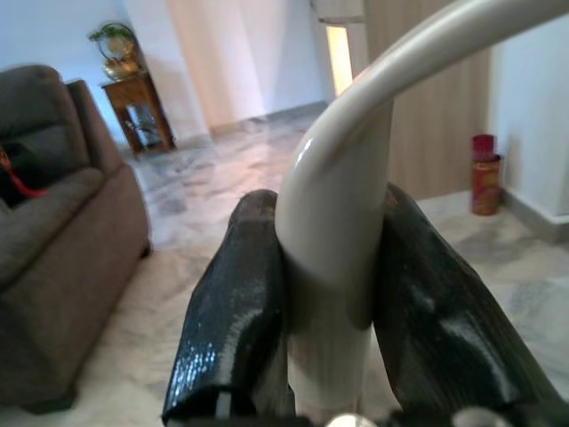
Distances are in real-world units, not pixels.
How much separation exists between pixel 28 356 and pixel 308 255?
111.1cm

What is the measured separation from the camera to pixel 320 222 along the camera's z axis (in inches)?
2.49

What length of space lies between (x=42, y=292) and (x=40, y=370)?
200mm

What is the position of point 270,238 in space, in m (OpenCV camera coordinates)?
(-0.003, 0.006, 0.070)

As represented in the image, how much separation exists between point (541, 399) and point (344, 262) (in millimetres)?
51

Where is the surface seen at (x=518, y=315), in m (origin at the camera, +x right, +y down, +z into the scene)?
(0.645, 0.297, 0.981)

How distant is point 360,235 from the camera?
6.4 centimetres

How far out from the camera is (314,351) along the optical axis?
0.084 meters

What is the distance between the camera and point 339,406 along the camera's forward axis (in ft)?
0.312

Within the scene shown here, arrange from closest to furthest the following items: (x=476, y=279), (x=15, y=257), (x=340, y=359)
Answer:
(x=476, y=279)
(x=340, y=359)
(x=15, y=257)

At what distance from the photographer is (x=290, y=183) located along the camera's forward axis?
0.063 meters

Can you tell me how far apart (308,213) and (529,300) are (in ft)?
3.954

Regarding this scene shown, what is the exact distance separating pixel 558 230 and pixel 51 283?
5.032ft

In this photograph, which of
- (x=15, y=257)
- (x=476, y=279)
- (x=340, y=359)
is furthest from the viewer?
(x=15, y=257)

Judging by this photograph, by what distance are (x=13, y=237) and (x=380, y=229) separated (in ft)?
3.610

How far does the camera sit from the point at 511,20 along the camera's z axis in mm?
72

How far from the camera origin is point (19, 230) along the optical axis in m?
0.933

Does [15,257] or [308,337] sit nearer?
[308,337]

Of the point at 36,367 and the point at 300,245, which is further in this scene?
the point at 36,367

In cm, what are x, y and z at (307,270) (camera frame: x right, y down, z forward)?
(0.4, 1.2, 7.0)

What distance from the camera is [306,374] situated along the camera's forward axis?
0.289 feet

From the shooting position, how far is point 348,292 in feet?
0.230

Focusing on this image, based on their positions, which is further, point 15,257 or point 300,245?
point 15,257
